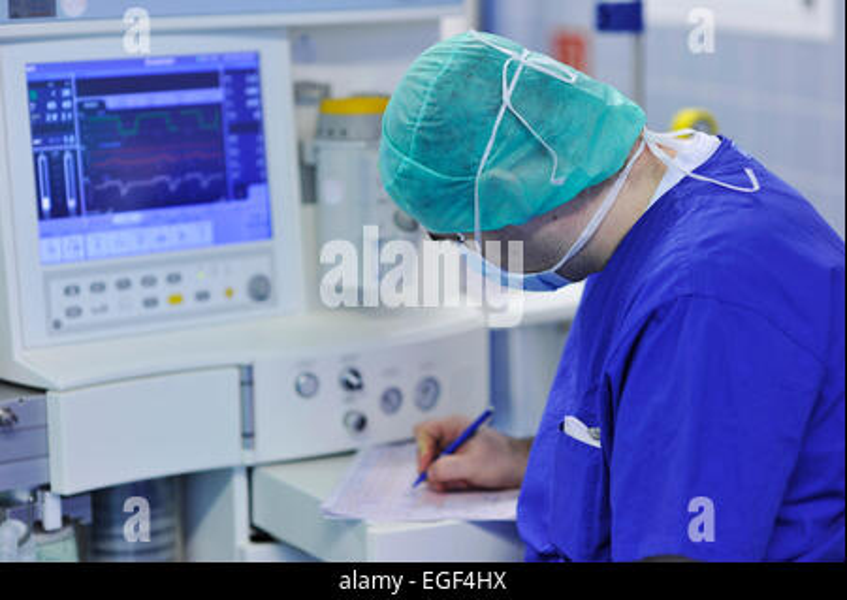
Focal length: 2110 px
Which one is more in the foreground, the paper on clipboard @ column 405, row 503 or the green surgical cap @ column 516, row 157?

The green surgical cap

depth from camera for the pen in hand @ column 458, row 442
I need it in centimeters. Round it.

222 cm

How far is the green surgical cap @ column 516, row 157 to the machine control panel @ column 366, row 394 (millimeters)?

514 mm

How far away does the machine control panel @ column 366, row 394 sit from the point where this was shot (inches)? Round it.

91 in

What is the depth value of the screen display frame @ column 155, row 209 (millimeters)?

2269 mm

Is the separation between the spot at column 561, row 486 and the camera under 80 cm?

No

